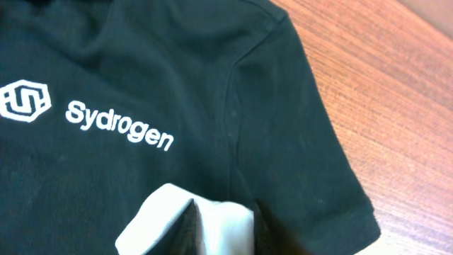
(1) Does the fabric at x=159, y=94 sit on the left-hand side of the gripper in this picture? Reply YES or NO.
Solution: YES
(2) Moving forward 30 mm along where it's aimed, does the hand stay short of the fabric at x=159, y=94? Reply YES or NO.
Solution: YES
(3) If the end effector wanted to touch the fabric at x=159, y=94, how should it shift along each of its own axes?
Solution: left 37 mm / up 32 mm / forward 55 mm
